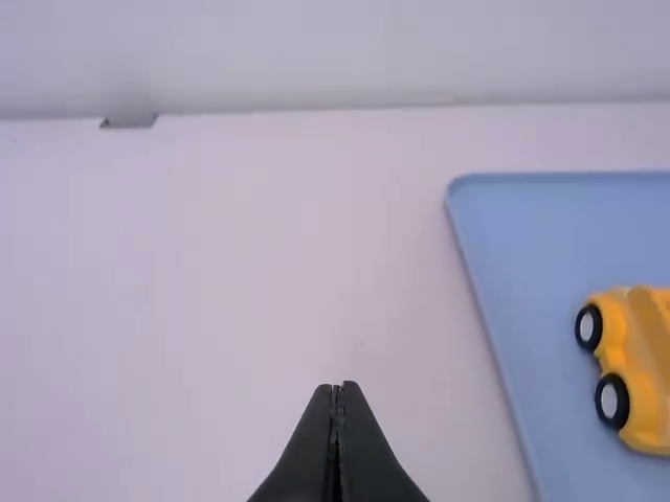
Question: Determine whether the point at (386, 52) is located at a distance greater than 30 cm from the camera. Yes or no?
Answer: yes

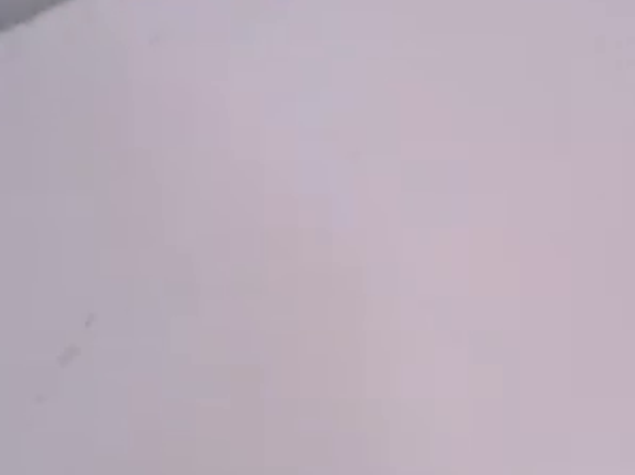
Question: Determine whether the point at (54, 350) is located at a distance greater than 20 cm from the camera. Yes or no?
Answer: yes

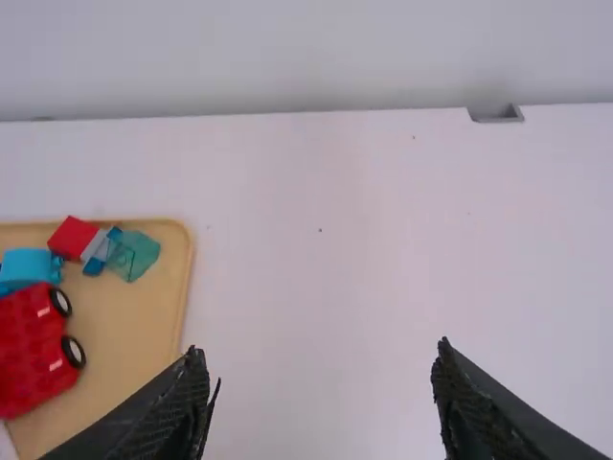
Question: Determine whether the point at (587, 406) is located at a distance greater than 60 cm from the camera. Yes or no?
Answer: no

